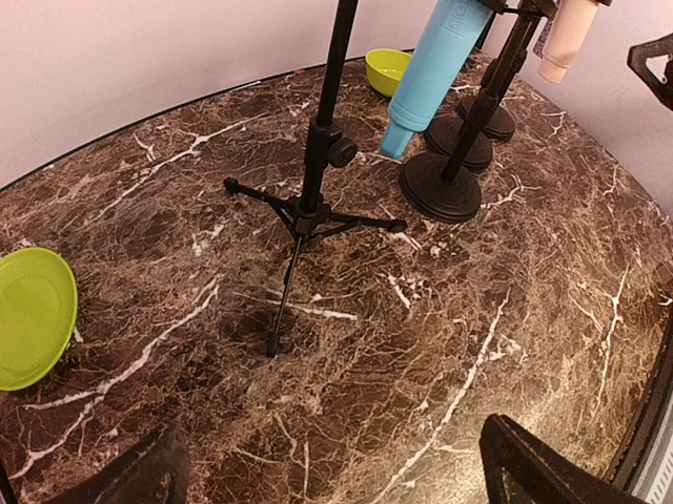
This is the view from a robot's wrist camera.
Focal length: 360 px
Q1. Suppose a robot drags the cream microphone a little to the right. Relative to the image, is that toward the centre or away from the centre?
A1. Away from the centre

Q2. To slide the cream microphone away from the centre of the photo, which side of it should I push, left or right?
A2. Left

